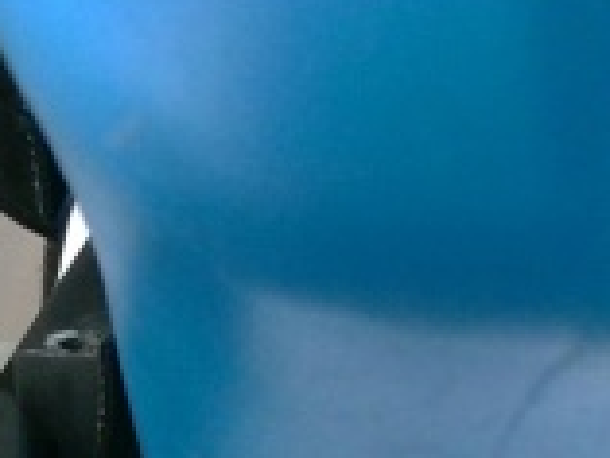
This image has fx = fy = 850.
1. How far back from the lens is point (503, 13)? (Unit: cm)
3.6
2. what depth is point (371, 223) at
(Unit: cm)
4.1
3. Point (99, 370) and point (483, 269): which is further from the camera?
point (99, 370)
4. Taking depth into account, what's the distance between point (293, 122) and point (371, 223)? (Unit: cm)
0.6
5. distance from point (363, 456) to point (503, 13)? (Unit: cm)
3.2
